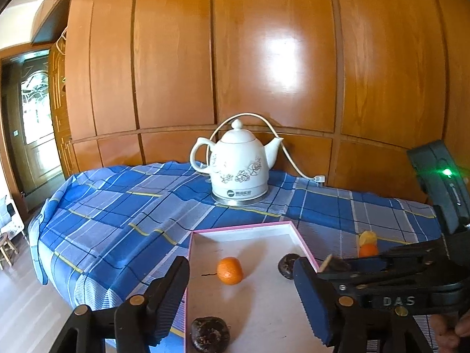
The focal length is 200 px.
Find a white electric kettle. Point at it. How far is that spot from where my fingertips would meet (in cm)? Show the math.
Where the fingertips would meet: pixel (240, 259), depth ≈ 13.1 cm
White electric kettle: pixel (239, 167), depth ≈ 45.8 cm
Ahead = object depth - fingertip depth = 45.8 - 13.1 = 32.7 cm
Right of the fingertips ≈ -0.2 cm
Down from the fingertips ≈ -12.3 cm
Straight-line distance = √(ahead² + right² + down²) = √(32.7² + (-0.2)² + (-12.3)²) = 34.9 cm
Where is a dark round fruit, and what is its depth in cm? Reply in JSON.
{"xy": [209, 333], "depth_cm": 19.3}
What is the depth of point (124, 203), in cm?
53.2
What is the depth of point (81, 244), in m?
0.37
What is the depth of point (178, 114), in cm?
67.3
